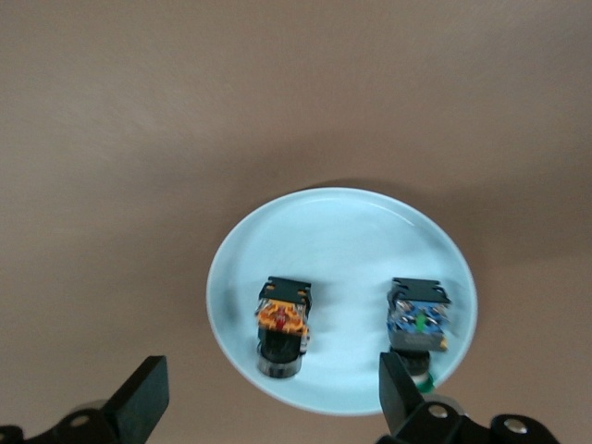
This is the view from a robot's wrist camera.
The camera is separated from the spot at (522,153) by 21 cm.
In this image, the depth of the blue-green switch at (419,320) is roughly 23 cm.
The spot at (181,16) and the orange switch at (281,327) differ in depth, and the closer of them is the spot at (181,16).
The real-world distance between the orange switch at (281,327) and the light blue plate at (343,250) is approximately 7 cm.
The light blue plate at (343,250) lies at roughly 25 cm from the camera.
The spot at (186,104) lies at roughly 23 cm from the camera.
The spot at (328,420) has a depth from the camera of 31 cm.
